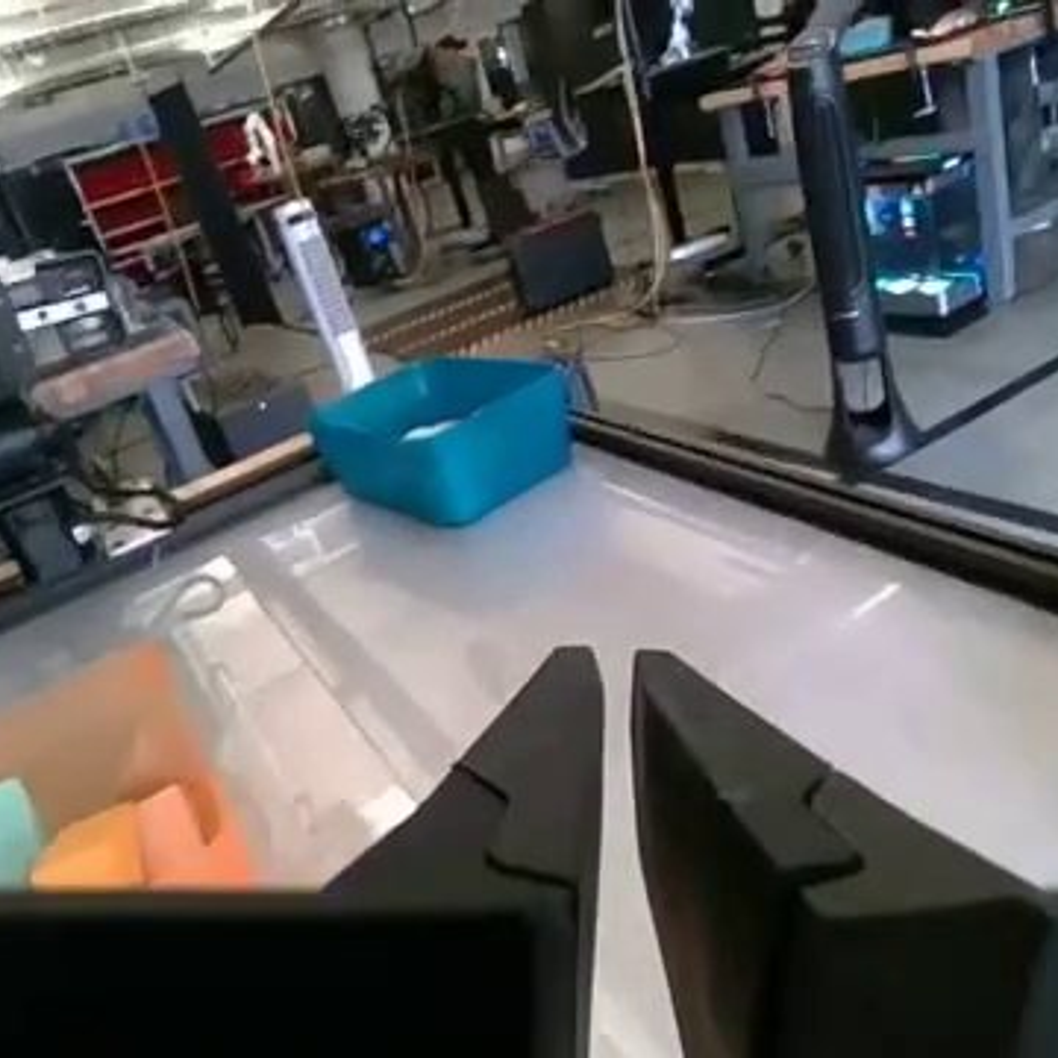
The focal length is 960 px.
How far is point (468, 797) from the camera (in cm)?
6.9
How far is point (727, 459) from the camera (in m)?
0.56
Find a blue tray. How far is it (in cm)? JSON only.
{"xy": [442, 439], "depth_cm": 58.9}
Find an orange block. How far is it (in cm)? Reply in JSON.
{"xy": [95, 853], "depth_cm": 34.9}
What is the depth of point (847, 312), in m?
2.30
